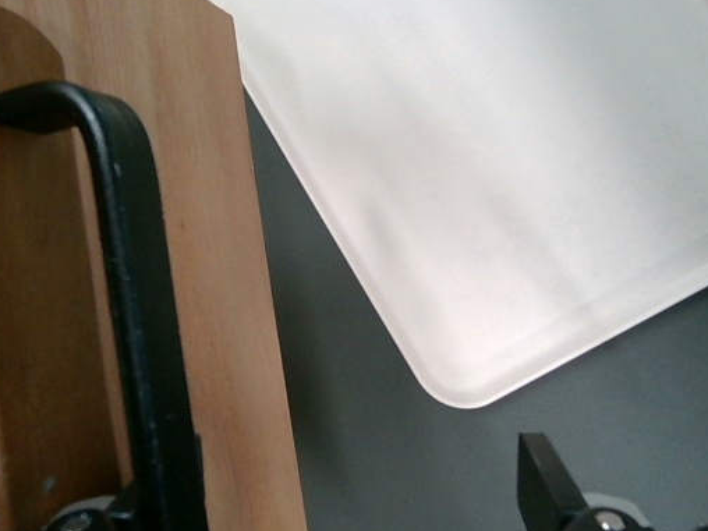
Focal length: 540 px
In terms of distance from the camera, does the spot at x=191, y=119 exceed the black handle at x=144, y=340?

Yep.

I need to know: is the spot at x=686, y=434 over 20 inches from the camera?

Nope.

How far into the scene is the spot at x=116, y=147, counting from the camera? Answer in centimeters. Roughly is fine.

11 centimeters.

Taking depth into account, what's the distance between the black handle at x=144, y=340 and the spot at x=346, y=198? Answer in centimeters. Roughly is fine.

27 centimeters.

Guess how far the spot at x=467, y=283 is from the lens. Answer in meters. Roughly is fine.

0.34 meters.

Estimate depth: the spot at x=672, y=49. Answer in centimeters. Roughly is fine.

29 centimeters.

